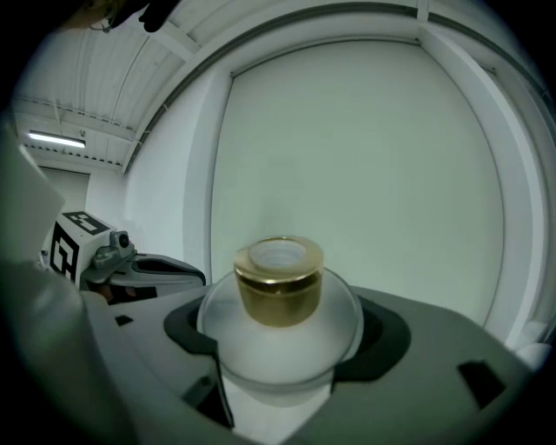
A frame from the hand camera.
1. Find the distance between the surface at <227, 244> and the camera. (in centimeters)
Around 58.4 centimeters
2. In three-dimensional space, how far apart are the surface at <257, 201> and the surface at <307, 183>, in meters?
Around 0.210 meters
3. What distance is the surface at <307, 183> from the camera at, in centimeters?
Around 45.6 centimeters
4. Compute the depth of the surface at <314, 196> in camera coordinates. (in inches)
Around 17.5 inches
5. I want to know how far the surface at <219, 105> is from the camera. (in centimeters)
Around 63.7 centimeters
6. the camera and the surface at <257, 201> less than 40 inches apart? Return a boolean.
True
